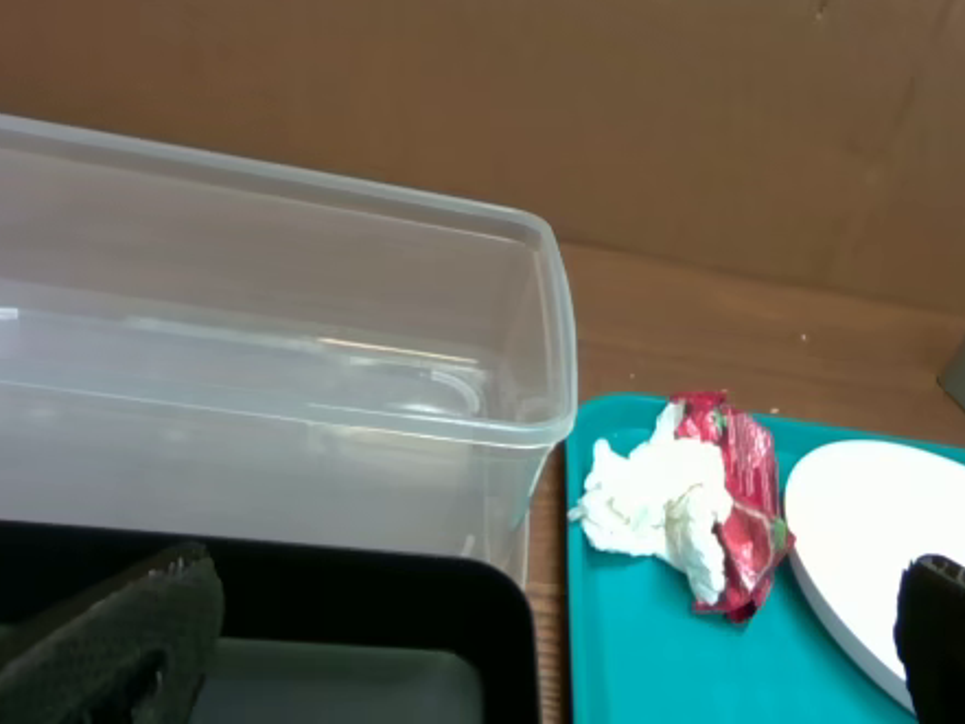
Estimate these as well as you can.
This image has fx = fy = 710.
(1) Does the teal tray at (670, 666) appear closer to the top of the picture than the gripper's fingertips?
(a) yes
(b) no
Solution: (b)
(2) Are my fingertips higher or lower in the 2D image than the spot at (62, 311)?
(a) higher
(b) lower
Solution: (b)
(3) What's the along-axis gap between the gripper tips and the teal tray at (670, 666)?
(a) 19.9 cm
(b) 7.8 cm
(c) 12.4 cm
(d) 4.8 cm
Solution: (c)
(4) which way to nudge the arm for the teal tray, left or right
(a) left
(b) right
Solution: (b)
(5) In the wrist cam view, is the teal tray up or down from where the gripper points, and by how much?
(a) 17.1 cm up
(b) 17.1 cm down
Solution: (b)
